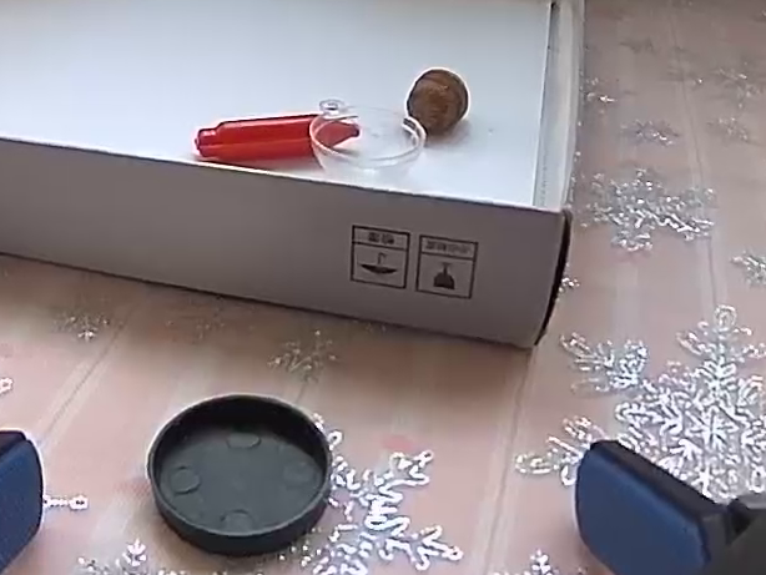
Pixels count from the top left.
> Look at the walnut: is the white box at 77,202 to its left or its right in the photo?
left
> To get to the white box at 77,202 in this view, which way must the black cap at 240,473 slide, left or right?
left
> Moving the black cap at 240,473 toward the white box at 77,202: up or down, as seen in the picture?
up
> Based on the photo, is the black cap at 240,473 narrow enough to grip with fingers that open to 20mm? Write 1 for yes and 0 for no.
0
> With the black cap at 240,473 as the destination, does the walnut travel closer to the camera or farther from the camera?
closer
